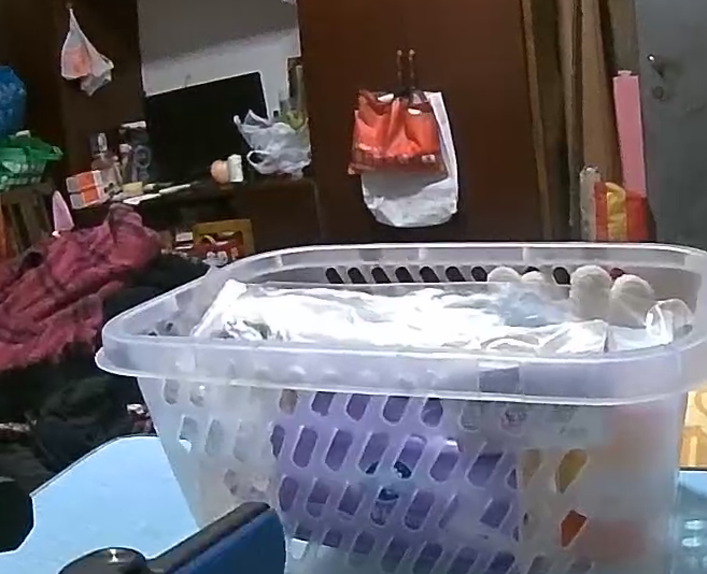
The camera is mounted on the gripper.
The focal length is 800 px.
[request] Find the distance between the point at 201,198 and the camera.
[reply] 3026 mm.
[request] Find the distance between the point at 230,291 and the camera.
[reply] 433 mm.
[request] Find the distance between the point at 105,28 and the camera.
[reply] 3321 mm.
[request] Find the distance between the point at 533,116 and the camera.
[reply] 2421 mm.
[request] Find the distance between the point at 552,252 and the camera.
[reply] 445 mm.
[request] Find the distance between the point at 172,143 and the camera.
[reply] 3257 mm.
